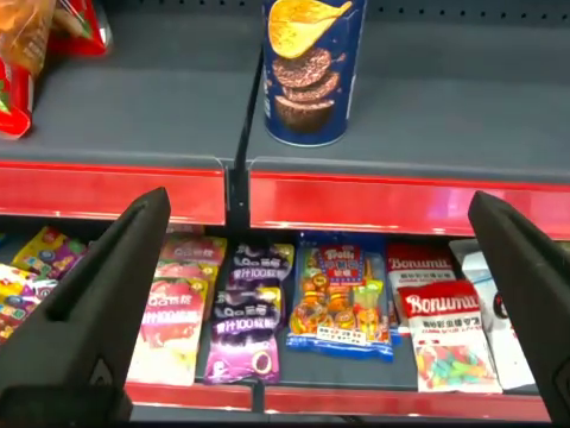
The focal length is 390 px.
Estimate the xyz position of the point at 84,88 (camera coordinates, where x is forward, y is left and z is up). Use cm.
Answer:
(34.1, 17.5, 10.9)

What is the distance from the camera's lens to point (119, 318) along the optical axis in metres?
0.088

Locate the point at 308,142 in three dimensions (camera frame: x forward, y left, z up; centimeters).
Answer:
(27.4, -1.6, 5.1)

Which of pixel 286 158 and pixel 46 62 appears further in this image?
pixel 46 62

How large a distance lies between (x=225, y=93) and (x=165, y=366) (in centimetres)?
41.7

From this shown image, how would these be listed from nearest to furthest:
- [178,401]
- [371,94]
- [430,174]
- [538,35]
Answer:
[430,174], [371,94], [538,35], [178,401]

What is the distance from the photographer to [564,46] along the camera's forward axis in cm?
42.9

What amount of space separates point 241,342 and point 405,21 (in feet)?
1.593

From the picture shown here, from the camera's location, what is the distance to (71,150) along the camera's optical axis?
0.912 ft

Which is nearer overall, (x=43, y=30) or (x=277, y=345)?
(x=43, y=30)

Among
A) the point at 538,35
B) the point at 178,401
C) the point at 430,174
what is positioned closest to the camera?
the point at 430,174

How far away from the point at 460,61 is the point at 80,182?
36.8cm

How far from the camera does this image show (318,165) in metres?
0.263

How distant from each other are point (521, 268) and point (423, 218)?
0.563 ft

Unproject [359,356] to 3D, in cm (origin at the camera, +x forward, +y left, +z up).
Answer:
(57.1, -11.0, -21.1)

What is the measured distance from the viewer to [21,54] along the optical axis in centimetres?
32.0

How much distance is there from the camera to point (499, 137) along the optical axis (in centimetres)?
29.6

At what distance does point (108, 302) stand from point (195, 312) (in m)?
0.544

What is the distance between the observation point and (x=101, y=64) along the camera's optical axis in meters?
0.372

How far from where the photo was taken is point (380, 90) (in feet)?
1.121

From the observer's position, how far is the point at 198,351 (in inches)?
22.71

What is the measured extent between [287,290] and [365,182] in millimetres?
405

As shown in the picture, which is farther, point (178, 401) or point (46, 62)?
point (178, 401)
